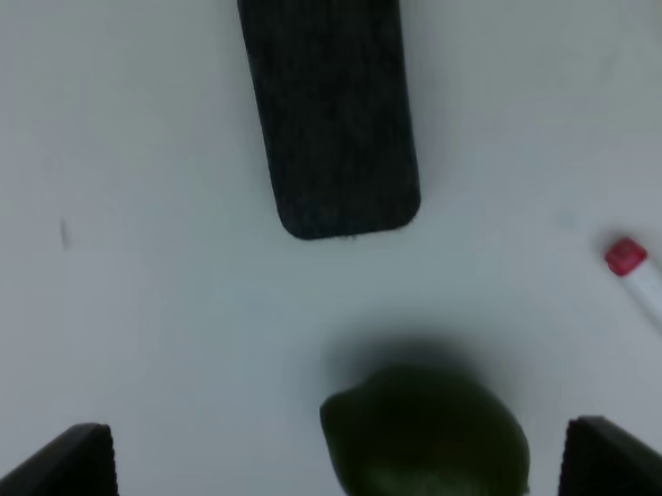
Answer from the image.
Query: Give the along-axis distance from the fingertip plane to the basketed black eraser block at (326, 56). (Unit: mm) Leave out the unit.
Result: 137
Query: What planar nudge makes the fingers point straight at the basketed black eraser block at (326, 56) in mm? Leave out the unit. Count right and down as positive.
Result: -3, -53
